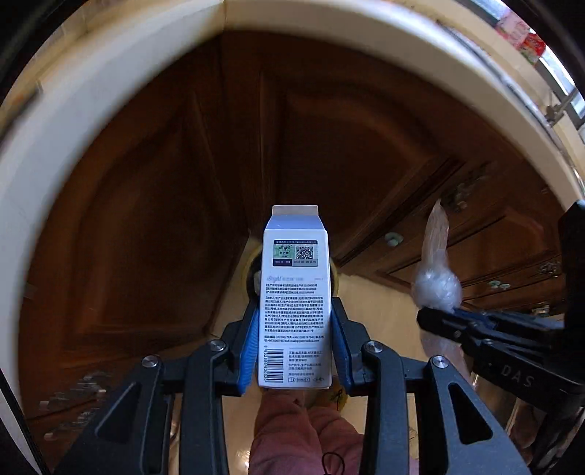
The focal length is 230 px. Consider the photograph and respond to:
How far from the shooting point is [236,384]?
65 mm

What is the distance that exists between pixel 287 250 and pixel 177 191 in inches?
8.20

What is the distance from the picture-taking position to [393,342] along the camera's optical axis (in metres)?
0.756

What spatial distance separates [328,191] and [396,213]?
132 millimetres

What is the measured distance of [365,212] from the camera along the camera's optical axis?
41.6cm

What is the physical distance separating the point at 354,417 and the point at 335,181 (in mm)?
813

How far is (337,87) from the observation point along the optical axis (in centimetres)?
19.4

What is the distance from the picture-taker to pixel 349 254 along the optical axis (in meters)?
0.633

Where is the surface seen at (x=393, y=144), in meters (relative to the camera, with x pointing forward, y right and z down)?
(0.241, 0.129, -0.130)

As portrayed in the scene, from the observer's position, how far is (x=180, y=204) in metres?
0.276

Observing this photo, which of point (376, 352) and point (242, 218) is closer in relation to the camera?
point (376, 352)

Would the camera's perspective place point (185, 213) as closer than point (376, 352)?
No

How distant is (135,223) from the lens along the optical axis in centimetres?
18.8

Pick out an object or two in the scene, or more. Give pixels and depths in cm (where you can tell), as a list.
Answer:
- round dark-mouthed bin (252, 277)
- white-and-blue printed carton (295, 311): 10.6 cm

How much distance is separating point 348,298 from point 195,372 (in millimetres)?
769

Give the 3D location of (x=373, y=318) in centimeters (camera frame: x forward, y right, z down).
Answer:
(77.2, 30.6, 26.2)

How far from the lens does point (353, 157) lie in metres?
0.296

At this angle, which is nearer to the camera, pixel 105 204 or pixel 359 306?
pixel 105 204
